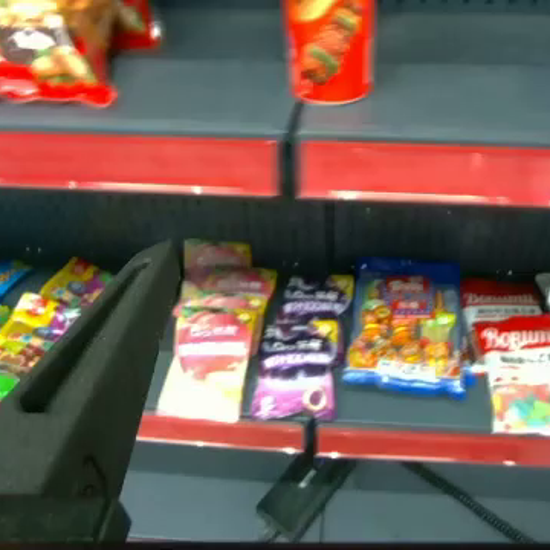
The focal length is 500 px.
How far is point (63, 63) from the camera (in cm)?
40.2
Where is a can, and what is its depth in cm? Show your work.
Location: (323, 77)
Edges: (287, 51), (372, 51)
Span in the image = 372 − 287 = 85 px
Real span ≈ 6.5 cm
Distance = focal length × real span ÷ span in the image = 500 × 6.5 ÷ 85 = 38.2 cm
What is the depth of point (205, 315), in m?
0.729
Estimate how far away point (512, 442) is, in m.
0.646
